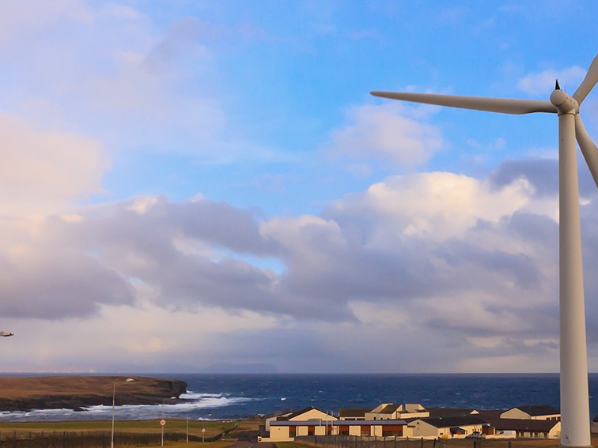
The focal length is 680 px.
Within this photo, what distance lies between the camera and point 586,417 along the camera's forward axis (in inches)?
974

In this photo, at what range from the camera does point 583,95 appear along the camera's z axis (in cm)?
2931

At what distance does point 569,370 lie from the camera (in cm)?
2519

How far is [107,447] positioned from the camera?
75.1m

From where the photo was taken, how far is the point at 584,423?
25.0 metres

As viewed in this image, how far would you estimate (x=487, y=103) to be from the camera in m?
30.5

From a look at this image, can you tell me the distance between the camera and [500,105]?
30.4 metres

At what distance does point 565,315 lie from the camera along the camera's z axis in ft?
83.6

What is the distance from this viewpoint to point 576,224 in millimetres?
26039
